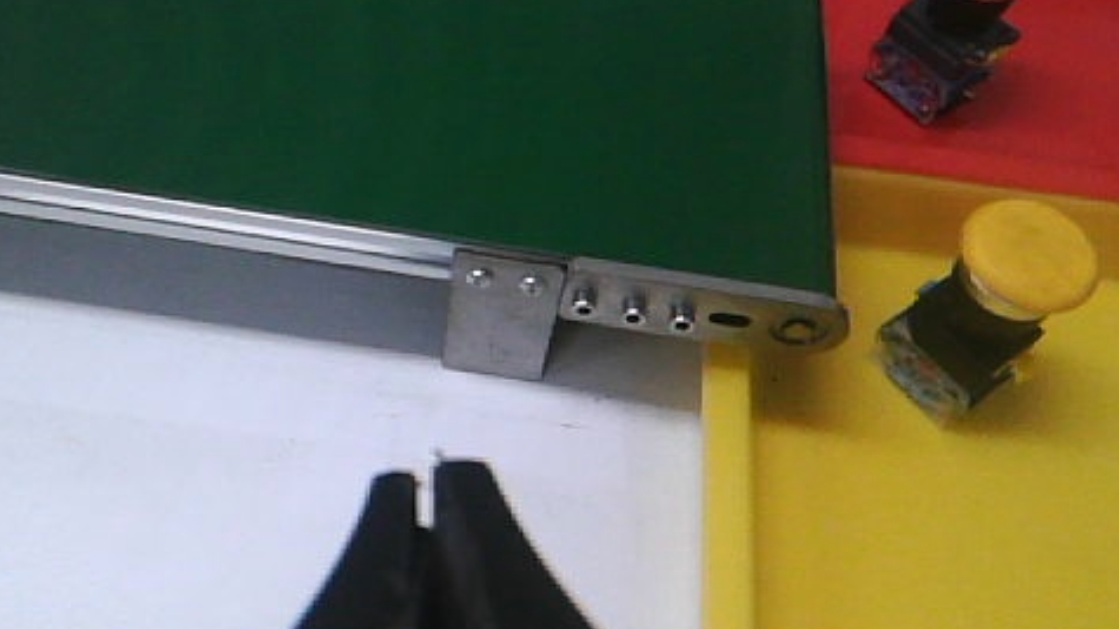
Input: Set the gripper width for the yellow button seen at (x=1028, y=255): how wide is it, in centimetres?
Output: Something like 3.6cm.
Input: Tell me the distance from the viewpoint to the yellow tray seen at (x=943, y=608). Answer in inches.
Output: Its depth is about 13.6in.
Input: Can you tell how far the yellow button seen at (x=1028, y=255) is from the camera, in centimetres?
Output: 32.9cm, roughly.
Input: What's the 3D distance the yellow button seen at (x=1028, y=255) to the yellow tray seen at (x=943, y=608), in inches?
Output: 4.2in or so.
